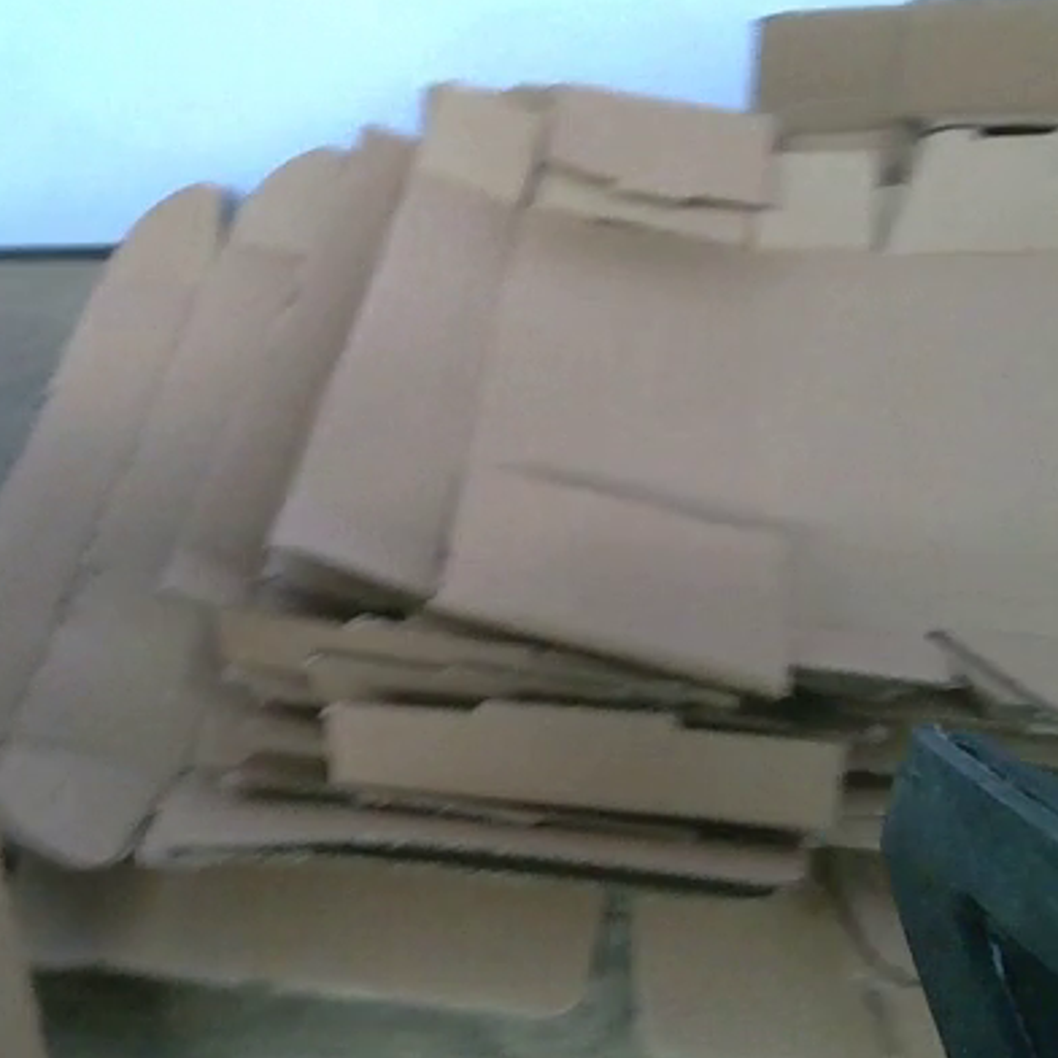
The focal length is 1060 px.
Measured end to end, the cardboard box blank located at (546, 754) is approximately 12.5 centimetres.
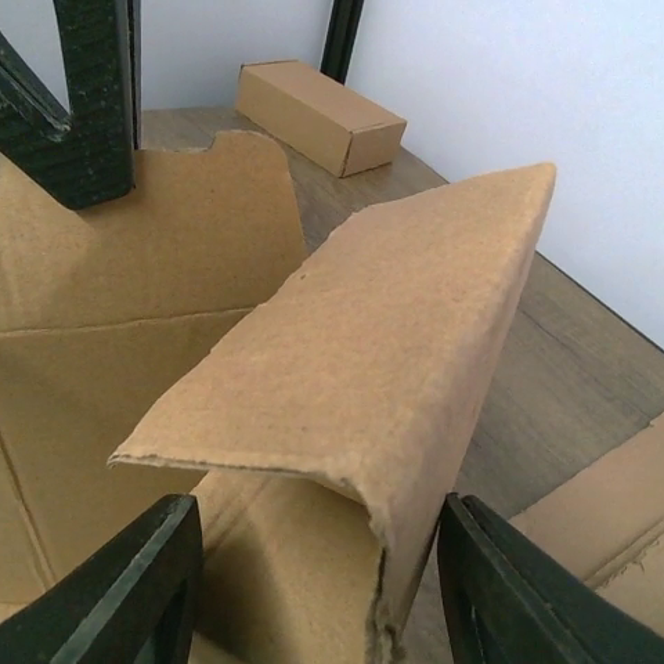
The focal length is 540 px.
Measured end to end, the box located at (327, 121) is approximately 20.0 centimetres.
